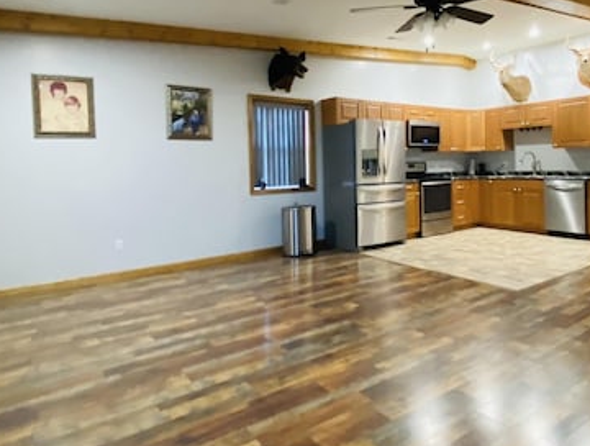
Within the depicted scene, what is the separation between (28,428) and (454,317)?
2.74m

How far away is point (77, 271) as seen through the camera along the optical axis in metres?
5.35

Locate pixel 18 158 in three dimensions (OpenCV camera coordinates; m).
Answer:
(-2.77, -0.69, 5.02)

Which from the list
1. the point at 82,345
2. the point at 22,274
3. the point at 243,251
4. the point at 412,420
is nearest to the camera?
the point at 412,420

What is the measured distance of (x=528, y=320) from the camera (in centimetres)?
337

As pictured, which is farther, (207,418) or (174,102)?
(174,102)

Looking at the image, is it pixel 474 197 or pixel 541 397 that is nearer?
pixel 541 397

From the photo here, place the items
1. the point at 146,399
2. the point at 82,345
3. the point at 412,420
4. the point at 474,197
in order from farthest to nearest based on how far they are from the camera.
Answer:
the point at 474,197 > the point at 82,345 > the point at 146,399 > the point at 412,420

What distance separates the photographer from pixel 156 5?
15.5ft

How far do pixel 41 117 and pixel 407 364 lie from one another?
4.43 m

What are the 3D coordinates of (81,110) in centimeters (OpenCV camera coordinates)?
(-229, -124, 524)

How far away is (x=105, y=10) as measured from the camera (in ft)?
15.8

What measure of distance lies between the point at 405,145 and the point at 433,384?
491cm

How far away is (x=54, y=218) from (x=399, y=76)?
5.37m

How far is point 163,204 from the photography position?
5764mm

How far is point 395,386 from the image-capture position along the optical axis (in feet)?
8.52

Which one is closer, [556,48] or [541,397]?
[541,397]

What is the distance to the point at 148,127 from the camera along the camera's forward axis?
561cm

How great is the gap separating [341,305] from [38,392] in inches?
86.4

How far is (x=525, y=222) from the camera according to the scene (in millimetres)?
7148

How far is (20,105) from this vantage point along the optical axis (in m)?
4.97

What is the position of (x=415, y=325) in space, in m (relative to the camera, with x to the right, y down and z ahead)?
(0.91, 0.75, 3.46)

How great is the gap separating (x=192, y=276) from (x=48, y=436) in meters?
3.10
